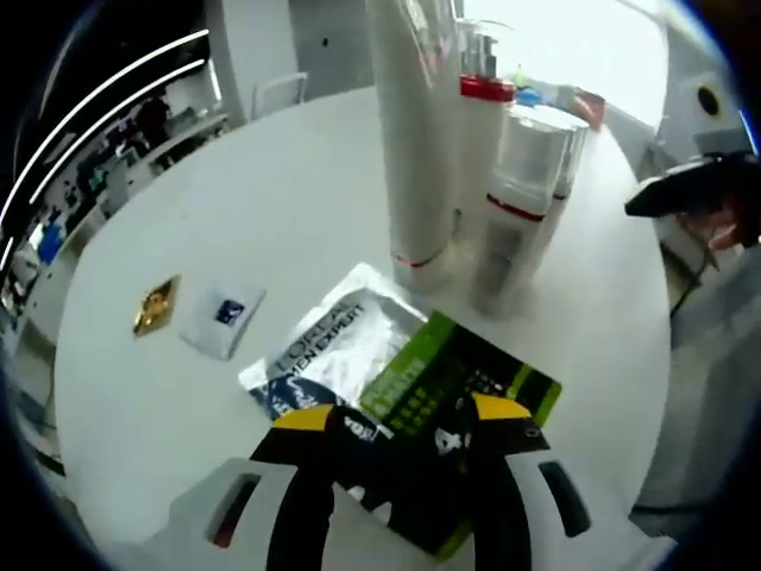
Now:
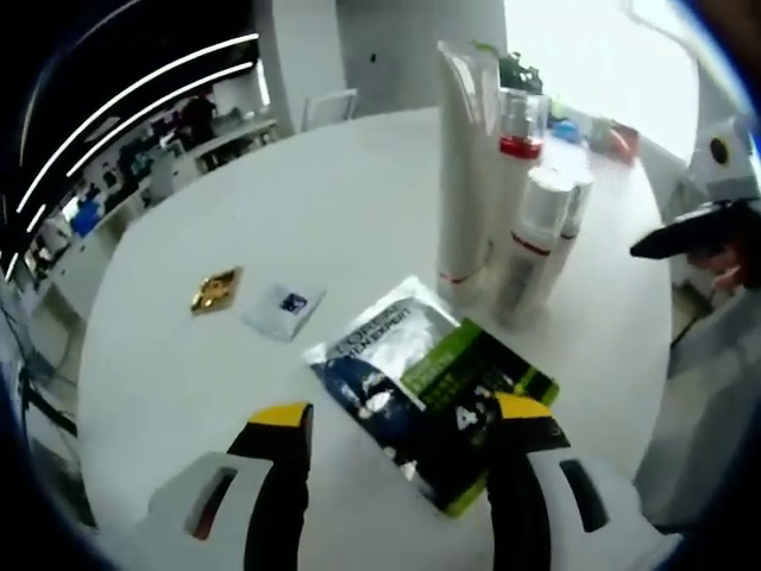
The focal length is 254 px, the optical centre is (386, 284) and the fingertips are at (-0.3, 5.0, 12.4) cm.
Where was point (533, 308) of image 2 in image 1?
[519, 289]
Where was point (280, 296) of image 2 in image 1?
[216, 304]
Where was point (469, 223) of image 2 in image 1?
[426, 185]
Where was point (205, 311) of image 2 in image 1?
[146, 331]
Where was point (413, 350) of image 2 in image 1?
[370, 360]
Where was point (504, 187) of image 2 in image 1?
[471, 139]
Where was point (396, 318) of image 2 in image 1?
[345, 318]
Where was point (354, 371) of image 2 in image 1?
[301, 394]
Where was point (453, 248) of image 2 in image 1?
[410, 221]
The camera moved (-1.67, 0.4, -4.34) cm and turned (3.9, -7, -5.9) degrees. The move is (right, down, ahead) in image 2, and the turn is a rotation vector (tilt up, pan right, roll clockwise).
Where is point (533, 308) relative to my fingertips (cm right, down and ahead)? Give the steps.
Match in image 1: (519, 289)
Lens distortion: too large to triangulate
Depth ~ 18.3 cm
Right of the camera ~ 12.1 cm
Down from the camera ~ 2.0 cm
From the fingertips = (right, down, depth) - fingertips = (12.1, 2.0, 18.3) - (-0.3, 5.0, 12.4) = (12.4, -3.0, 5.9) cm
Between the fingers? no
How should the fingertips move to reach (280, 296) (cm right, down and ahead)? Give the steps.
Match in image 1: (216, 304)
Lens distortion: too large to triangulate
Depth ~ 23.3 cm
Right of the camera ~ -10.3 cm
Down from the camera ~ 1.1 cm
From the fingertips = (right, down, depth) - fingertips = (-10.3, 1.1, 23.3) - (-0.3, 5.0, 12.4) = (-10.0, -3.9, 10.9) cm
Between the fingers? no
